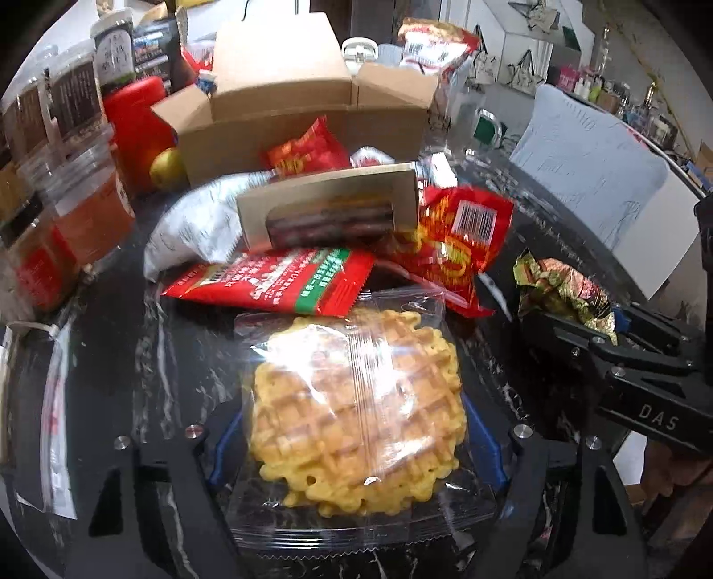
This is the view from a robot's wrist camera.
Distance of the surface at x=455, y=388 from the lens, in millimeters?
97 mm
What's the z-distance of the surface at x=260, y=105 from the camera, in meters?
0.331 m
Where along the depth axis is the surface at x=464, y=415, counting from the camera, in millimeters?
88 mm
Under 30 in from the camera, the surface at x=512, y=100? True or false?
false
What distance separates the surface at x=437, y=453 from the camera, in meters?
0.082 m
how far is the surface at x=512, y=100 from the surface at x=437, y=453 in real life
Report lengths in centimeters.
260.1 cm
